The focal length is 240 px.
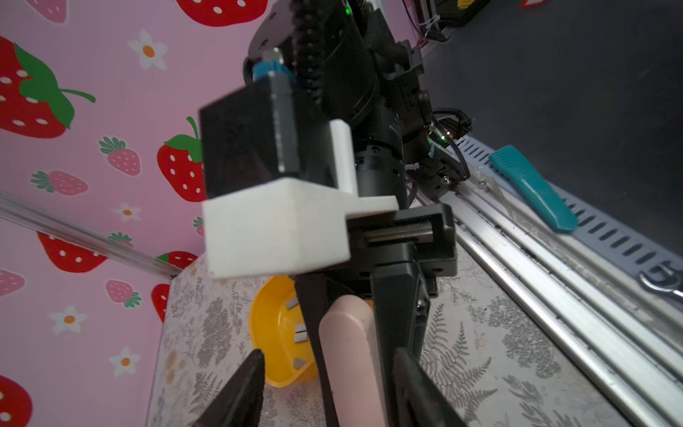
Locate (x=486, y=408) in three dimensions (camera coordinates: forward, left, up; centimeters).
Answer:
(25.0, -16.3, -18.1)

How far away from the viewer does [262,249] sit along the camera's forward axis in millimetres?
55

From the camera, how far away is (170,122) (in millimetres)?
555

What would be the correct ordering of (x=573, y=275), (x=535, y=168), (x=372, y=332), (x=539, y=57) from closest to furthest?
1. (x=372, y=332)
2. (x=573, y=275)
3. (x=535, y=168)
4. (x=539, y=57)

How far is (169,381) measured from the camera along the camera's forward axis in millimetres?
537

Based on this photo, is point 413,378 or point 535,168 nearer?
point 413,378

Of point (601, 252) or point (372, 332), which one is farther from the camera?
point (601, 252)

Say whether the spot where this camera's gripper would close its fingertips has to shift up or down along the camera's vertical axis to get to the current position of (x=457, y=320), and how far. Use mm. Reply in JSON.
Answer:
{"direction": "down", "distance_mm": 63}

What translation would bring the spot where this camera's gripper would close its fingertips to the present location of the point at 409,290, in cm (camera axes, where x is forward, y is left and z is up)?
(0.9, -3.4, 2.4)

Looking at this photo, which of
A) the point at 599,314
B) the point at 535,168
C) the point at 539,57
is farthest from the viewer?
the point at 539,57

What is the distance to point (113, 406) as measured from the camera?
0.510 meters

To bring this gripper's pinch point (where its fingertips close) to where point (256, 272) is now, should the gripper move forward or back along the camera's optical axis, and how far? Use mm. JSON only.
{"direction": "back", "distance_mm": 38}

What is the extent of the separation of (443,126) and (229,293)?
1.890 feet

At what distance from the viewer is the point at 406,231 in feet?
0.385

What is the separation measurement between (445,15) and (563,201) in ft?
1.769

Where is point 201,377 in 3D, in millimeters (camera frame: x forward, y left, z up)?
(490, 268, -295)

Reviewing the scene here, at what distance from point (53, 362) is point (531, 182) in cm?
89.6

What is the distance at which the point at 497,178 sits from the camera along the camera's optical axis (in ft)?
1.154

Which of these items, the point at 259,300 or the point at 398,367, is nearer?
the point at 398,367

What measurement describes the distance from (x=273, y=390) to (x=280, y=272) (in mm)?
423

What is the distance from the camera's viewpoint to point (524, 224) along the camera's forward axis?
0.307 metres

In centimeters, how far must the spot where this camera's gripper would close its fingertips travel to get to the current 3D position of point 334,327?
1.5

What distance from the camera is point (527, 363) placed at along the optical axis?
9.83 inches

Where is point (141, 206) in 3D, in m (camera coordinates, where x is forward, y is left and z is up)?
(0.657, 0.525, 0.044)

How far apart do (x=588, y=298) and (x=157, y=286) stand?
3.180 feet

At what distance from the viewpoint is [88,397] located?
48.8cm

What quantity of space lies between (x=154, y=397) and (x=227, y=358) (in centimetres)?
23.5
